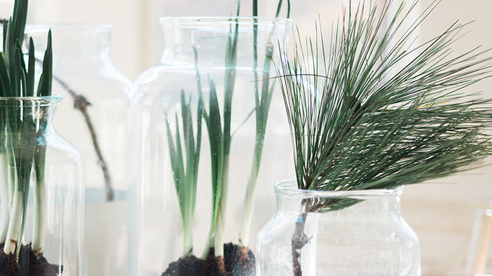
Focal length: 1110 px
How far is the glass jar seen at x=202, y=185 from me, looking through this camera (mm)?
approximately 1062 mm

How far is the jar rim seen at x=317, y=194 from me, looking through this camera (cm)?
approximately 93.2 cm

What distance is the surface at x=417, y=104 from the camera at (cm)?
approximately 94.9 cm

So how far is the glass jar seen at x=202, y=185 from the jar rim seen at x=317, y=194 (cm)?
approximately 15.6 cm

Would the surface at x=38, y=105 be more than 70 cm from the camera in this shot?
yes

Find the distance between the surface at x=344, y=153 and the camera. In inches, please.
approximately 37.1 in

